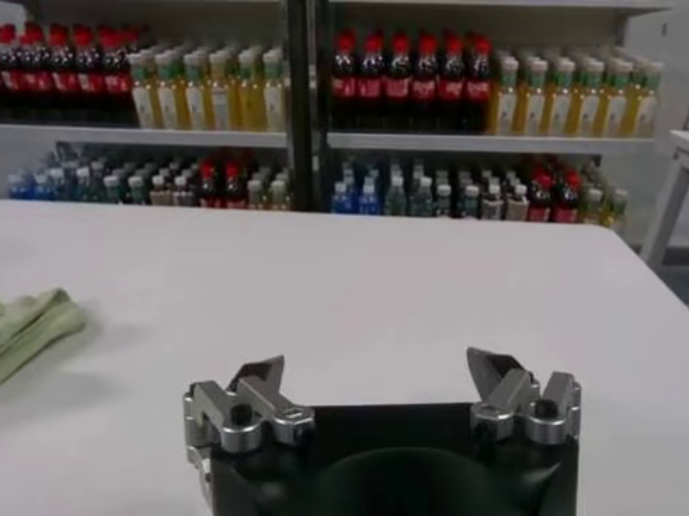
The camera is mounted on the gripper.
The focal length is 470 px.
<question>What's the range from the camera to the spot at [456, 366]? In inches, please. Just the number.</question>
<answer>13.7</answer>
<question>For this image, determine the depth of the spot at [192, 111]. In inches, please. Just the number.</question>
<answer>51.7</answer>
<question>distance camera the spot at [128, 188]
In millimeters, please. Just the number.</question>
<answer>1447</answer>
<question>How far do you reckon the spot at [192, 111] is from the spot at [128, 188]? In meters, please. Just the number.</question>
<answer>0.335</answer>
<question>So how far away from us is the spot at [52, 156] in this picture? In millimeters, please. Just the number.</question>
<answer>1596</answer>
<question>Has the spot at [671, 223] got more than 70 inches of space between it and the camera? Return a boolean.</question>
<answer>false</answer>
